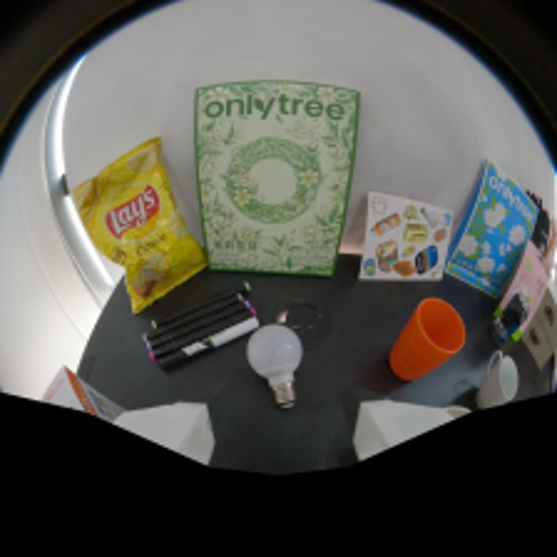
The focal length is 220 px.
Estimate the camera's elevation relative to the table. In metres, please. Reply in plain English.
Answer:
The camera is 0.245m above the table.
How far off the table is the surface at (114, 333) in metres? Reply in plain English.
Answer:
Relative to the table, the height of the surface at (114, 333) is 0.000m.
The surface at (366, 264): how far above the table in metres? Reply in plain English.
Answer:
The surface at (366, 264) is 0.027m above the table.
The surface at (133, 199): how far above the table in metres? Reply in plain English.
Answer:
Relative to the table, the height of the surface at (133, 199) is 0.153m.
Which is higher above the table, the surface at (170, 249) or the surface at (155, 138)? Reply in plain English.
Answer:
Of the surface at (170, 249) and the surface at (155, 138), the surface at (155, 138) is higher.
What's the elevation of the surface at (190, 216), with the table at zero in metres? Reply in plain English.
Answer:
Measured up from the table, the surface at (190, 216) is at 0.078m.
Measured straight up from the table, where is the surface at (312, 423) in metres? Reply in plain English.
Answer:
The surface at (312, 423) is 0.000m above the table.
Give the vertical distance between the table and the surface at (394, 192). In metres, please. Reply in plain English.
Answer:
The surface at (394, 192) is 0.140m above the table.
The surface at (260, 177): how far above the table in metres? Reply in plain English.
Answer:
The surface at (260, 177) is 0.157m above the table.
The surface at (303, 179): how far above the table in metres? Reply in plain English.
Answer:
Relative to the table, the height of the surface at (303, 179) is 0.157m.
